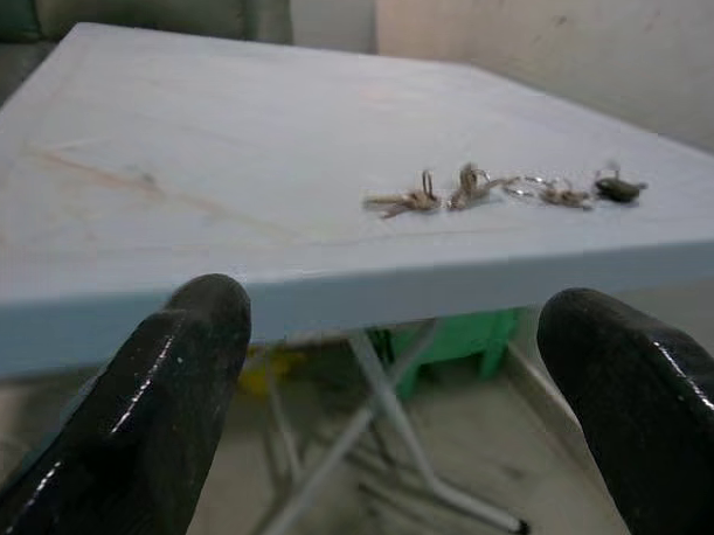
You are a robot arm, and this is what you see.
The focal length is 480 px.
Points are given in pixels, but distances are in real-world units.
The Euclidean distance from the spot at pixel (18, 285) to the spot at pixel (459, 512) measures 926 mm.
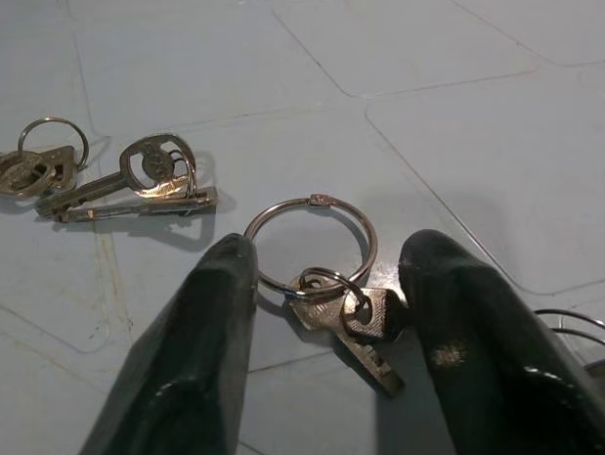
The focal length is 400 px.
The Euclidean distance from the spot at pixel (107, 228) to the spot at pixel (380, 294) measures 88 mm.
